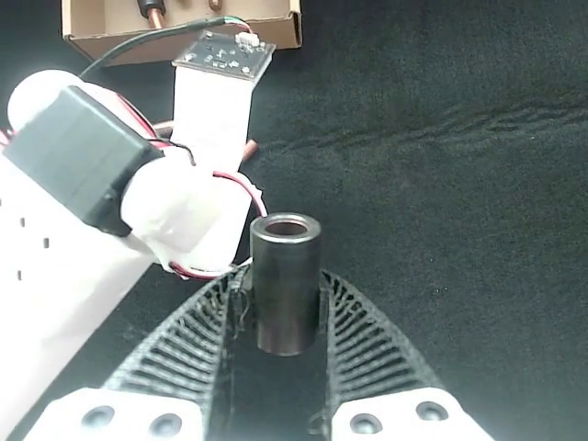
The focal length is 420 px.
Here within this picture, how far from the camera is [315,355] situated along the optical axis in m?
0.277

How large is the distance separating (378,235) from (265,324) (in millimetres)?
180

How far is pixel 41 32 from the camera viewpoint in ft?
1.085

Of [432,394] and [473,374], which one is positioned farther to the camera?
[473,374]

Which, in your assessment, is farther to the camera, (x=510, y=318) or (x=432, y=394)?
(x=510, y=318)

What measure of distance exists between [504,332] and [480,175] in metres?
0.102

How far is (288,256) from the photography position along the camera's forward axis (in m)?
0.107

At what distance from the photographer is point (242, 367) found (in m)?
0.280

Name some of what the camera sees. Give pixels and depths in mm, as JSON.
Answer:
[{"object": "dark sleeve", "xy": [286, 266], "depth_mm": 109}]

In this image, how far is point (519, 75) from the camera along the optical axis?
288 millimetres

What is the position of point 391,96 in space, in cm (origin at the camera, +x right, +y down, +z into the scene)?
(7.1, -8.4, 29.6)

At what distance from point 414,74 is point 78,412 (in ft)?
0.947

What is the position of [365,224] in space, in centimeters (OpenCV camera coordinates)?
(5.0, 0.6, 28.5)

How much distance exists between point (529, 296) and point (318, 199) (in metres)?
0.149

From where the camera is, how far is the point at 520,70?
0.948 feet

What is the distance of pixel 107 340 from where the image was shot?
293 millimetres

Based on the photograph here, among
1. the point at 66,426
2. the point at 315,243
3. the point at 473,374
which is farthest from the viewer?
the point at 473,374

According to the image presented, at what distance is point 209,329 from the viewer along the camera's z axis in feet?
0.325
